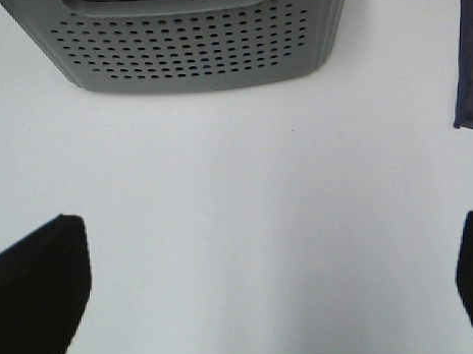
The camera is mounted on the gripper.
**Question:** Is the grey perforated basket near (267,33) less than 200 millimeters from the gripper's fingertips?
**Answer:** No.

